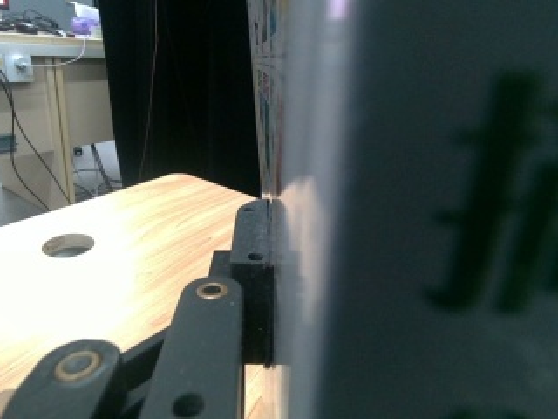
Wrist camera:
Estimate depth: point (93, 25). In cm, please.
roughly 176.6 cm
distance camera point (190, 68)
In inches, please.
roughly 57.7 in
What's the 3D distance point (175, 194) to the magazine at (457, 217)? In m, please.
roughly 0.521 m
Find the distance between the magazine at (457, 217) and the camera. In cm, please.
roughly 4.4 cm
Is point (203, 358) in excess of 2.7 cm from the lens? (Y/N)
Y
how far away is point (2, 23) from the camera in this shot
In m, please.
roughly 1.356 m
